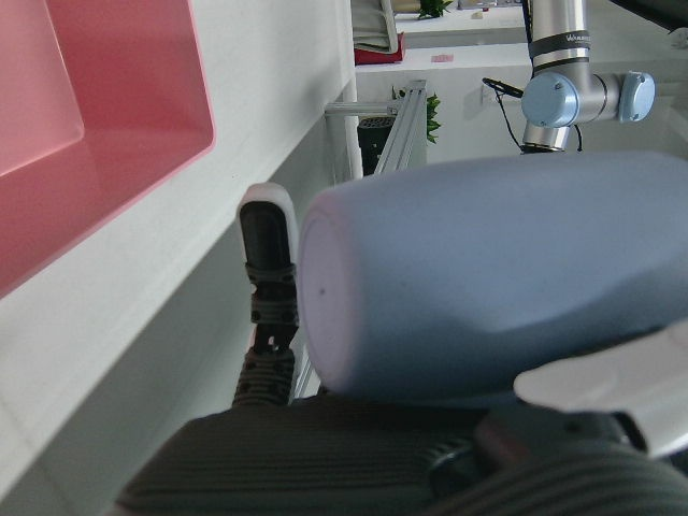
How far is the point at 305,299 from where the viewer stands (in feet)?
0.376

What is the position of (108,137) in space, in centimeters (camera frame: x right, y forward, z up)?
(-17.2, 36.1, 9.0)

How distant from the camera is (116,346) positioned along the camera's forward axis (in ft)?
1.360

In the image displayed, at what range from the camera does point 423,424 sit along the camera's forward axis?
3.48 inches

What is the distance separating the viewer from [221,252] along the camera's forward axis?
59.8 centimetres

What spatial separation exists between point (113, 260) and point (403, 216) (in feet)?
1.217

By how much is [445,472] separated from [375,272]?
3.6 cm

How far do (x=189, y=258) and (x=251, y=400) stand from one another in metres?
0.404

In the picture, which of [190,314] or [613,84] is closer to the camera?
[190,314]

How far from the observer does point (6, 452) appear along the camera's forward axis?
314mm

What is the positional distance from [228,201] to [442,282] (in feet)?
1.799

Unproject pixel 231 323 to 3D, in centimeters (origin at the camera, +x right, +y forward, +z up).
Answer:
(-14.3, 62.9, -7.8)

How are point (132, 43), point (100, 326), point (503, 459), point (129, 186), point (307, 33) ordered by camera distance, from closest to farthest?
point (503, 459) → point (129, 186) → point (132, 43) → point (100, 326) → point (307, 33)

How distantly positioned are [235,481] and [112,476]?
0.413 meters

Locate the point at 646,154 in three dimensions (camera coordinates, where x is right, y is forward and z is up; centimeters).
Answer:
(6.9, 11.4, 2.5)

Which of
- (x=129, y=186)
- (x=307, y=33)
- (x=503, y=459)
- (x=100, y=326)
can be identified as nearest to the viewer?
(x=503, y=459)

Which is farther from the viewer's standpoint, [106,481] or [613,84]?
[613,84]

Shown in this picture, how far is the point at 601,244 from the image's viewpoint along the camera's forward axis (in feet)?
0.313

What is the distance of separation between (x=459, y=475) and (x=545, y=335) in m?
0.032

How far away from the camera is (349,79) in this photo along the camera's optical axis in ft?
4.090

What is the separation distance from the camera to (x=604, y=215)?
98 millimetres

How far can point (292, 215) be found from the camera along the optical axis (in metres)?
0.161

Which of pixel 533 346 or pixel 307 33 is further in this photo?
pixel 307 33
